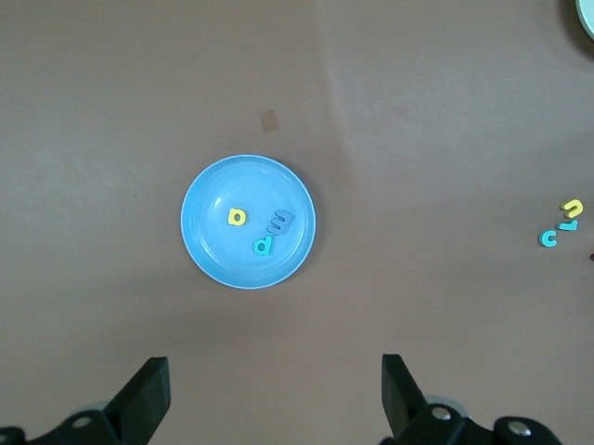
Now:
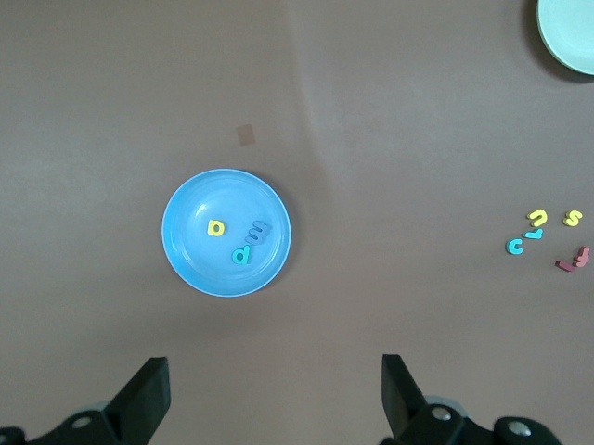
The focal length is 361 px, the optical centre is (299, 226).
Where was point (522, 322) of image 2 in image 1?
[555, 317]
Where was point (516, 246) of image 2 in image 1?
[549, 238]
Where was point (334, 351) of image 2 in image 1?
[358, 347]
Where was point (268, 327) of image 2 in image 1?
[290, 321]
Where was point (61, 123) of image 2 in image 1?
[78, 108]
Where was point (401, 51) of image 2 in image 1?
[431, 34]
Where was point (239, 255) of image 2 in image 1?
[261, 245]
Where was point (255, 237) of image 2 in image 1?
[278, 227]
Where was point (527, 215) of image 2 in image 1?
[561, 206]
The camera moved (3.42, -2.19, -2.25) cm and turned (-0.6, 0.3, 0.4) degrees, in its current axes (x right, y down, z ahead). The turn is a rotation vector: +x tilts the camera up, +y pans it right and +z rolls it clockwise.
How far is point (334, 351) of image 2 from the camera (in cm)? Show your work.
Same point in image 1: (358, 347)
Lens distortion: small
With the camera's turn undone = (358, 347) rotated by (0.6, -0.3, -0.4) degrees = (357, 342)
Disparity in x = 357 − 334 = 23 px
Pixels from centre = 357 − 299 = 58 px
Depth = (focal length × move right − pixels from centre × move ahead) ÷ disparity = (361 × 3.42 − 58 × (-2.25)) ÷ 23 = (1234.62 − (-130.5)) ÷ 23 = 1365.12 ÷ 23 = 59.4 cm
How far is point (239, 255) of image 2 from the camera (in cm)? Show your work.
Same point in image 1: (261, 245)
Lens distortion: small
With the camera's turn undone = (261, 245) rotated by (0.6, -0.3, -0.4) degrees = (259, 241)
Disparity in x = 259 − 239 = 20 px
Pixels from centre = 259 − 299 = -40 px
Depth = (focal length × move right − pixels from centre × move ahead) ÷ disparity = (361 × 3.42 − (-40) × (-2.25)) ÷ 20 = (1234.62 − 90) ÷ 20 = 1144.62 ÷ 20 = 57.2 cm
